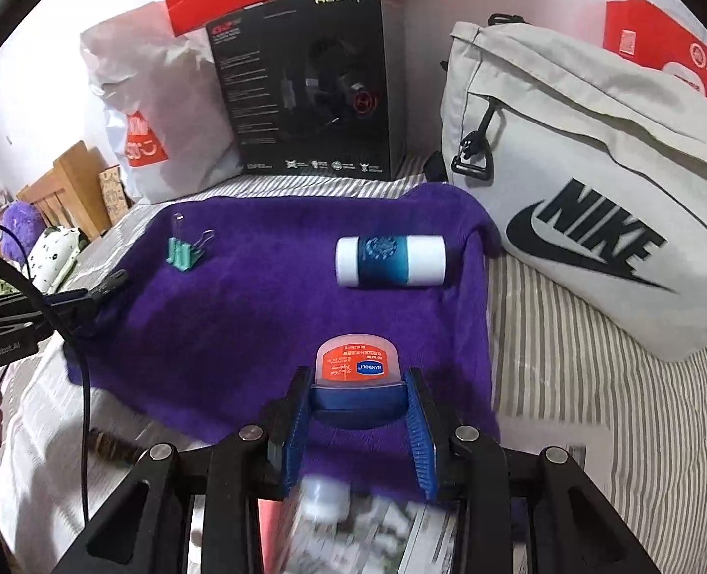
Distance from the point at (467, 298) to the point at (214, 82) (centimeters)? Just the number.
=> 39.1
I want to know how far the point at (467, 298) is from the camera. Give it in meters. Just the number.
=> 0.183
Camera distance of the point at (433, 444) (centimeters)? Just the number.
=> 6.9
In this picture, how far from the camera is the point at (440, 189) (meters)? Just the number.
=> 0.243
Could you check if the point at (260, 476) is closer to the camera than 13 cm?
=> Yes
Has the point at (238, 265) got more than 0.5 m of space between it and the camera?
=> No
